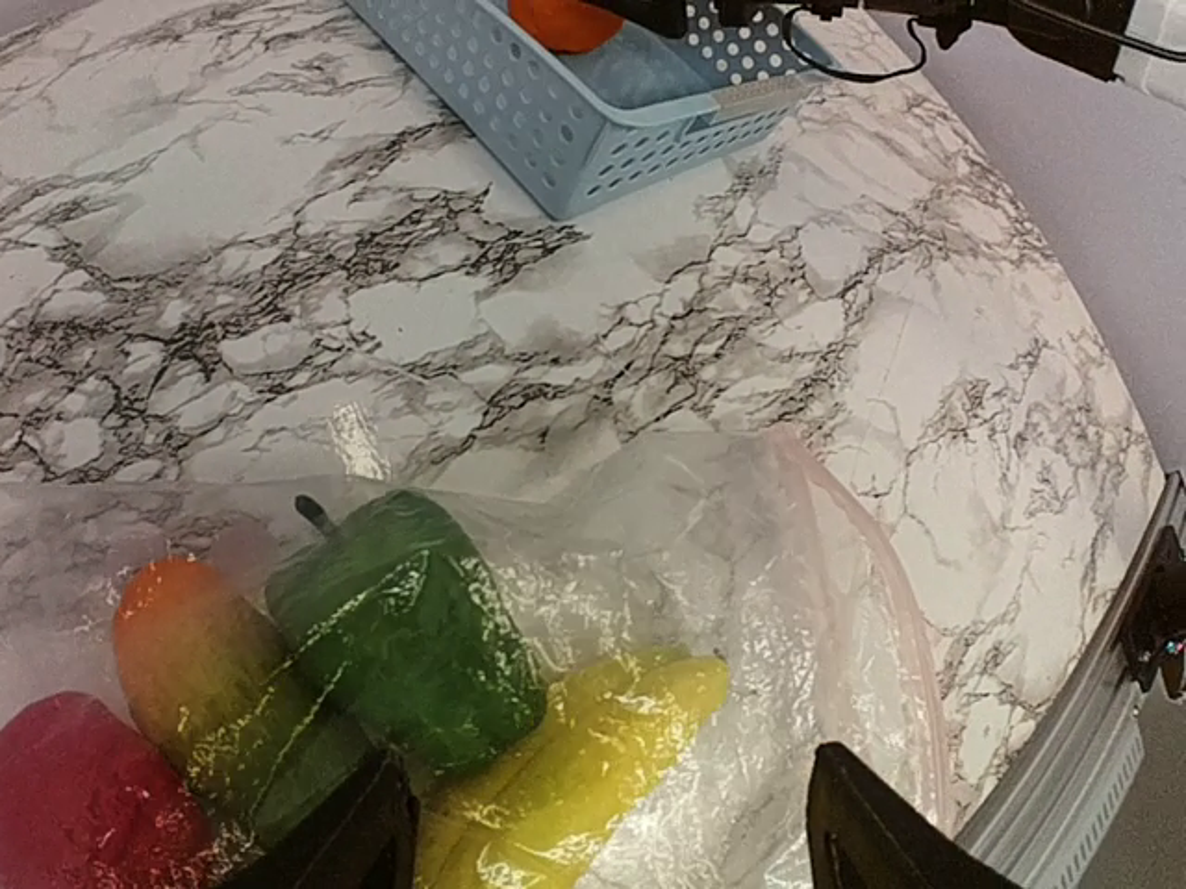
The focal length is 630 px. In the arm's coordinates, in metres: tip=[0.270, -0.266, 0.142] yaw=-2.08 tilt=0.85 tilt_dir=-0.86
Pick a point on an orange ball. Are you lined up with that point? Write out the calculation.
Orange ball: pixel (569, 26)
Spot straight below the gripper: (506, 736)
Error right in the image: about 0.017 m
Error up in the image: about 0.357 m
Image right, in the arm's axes = (cos(yaw), sin(yaw)) = (cos(-2.08), sin(-2.08)) = (-0.487, -0.873)
Image up, in the arm's axes = (-sin(yaw), cos(yaw)) = (0.873, -0.487)
Move = error right * image right + error up * image up = 0.017 * (-0.487, -0.873) + 0.357 * (0.873, -0.487) = (0.303, -0.189) m
Goal = tip + move = (0.270, -0.266) + (0.303, -0.189) = (0.573, -0.455) m
Distance to move = sqrt(0.303^2 + (-0.189)^2) = 0.357 m
Lined up (within 0.02 m)? 0.357 >= 0.02, so no
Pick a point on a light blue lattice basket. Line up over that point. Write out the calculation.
Light blue lattice basket: pixel (590, 128)
Spot straight below the gripper: (506, 736)
Error right in the image: about 0.021 m
Error up in the image: about 0.228 m
Image right, in the arm's axes = (cos(yaw), sin(yaw)) = (cos(-2.08), sin(-2.08)) = (-0.487, -0.873)
Image up, in the arm's axes = (-sin(yaw), cos(yaw)) = (0.873, -0.487)
Move = error right * image right + error up * image up = 0.021 * (-0.487, -0.873) + 0.228 * (0.873, -0.487) = (0.189, -0.129) m
Goal = tip + move = (0.270, -0.266) + (0.189, -0.129) = (0.459, -0.395) m
Distance to move = sqrt(0.189^2 + (-0.129)^2) = 0.229 m
Already lined up (within 0.02 m)? 0.229 >= 0.02, so no
